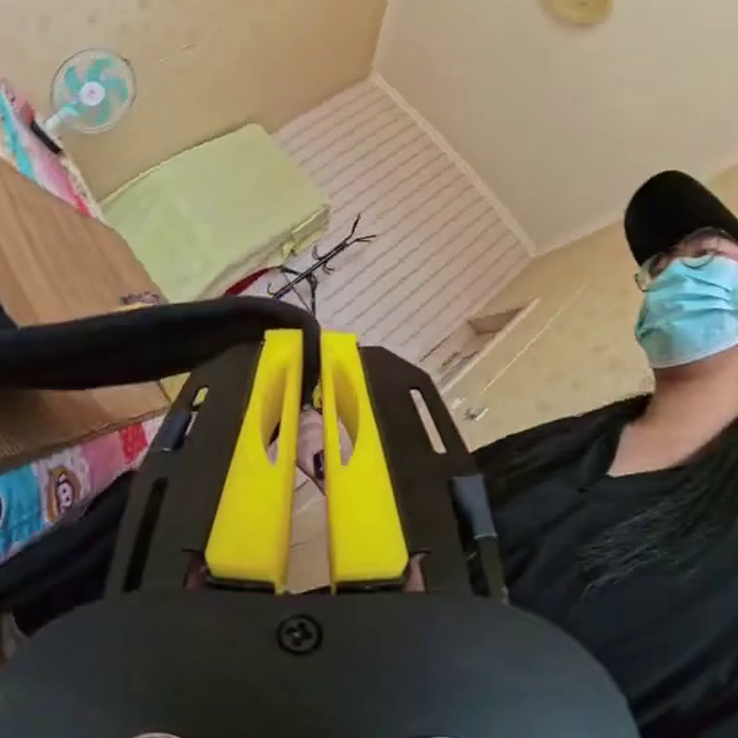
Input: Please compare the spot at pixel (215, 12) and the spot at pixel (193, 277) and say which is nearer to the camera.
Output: The nearer to the camera, of the spot at pixel (215, 12) and the spot at pixel (193, 277), is the spot at pixel (215, 12).
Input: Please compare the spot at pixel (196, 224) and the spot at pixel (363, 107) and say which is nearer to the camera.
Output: The nearer to the camera, of the spot at pixel (196, 224) and the spot at pixel (363, 107), is the spot at pixel (196, 224).
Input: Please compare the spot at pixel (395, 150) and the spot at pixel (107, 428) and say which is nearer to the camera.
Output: The nearer to the camera, of the spot at pixel (395, 150) and the spot at pixel (107, 428), is the spot at pixel (107, 428).
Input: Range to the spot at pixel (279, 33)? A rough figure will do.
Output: The distance between the camera and the spot at pixel (279, 33) comes out to 6 feet.
